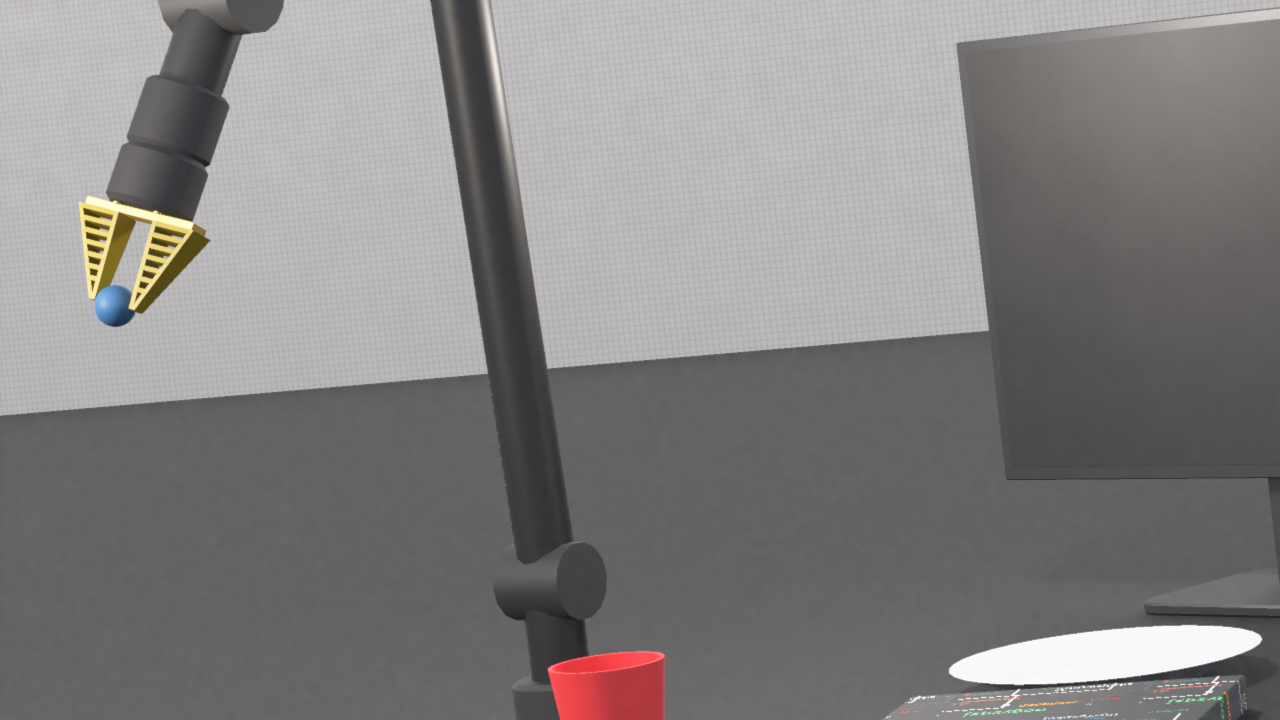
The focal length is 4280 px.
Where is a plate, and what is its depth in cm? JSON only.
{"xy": [1107, 657], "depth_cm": 324.2}
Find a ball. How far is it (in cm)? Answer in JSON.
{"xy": [114, 306], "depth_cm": 293.4}
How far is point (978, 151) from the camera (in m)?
3.646
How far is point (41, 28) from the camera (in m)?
7.188
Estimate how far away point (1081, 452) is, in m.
3.609
